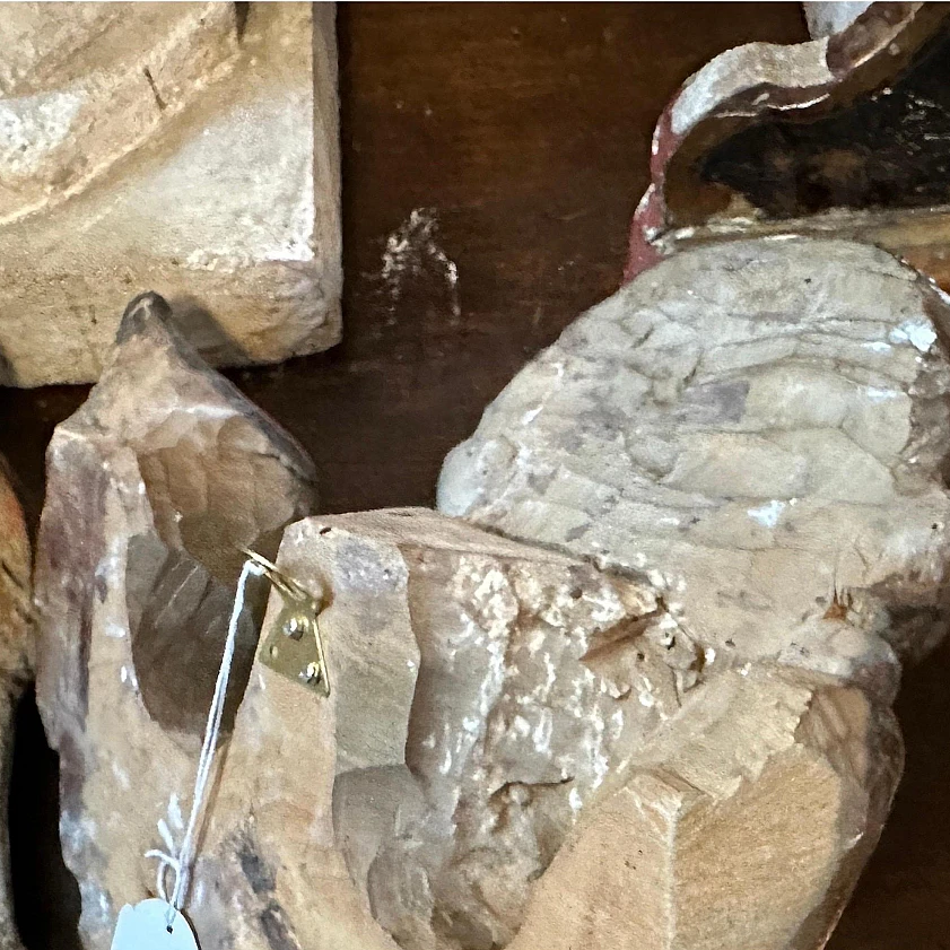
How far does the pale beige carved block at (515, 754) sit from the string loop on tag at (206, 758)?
Approximately 6.6 centimetres
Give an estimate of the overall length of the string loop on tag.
Approximately 7.0 centimetres
